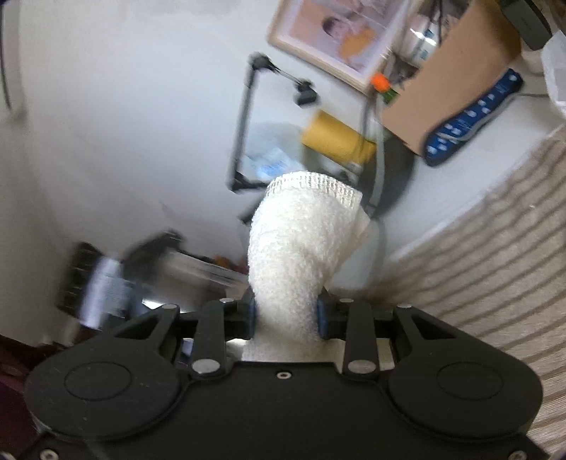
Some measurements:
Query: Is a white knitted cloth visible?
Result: Yes
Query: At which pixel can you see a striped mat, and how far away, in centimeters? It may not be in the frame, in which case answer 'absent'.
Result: 495,248, 18.2 centimetres
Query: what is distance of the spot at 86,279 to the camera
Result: 22.3 centimetres
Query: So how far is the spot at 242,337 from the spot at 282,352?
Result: 1.7 centimetres
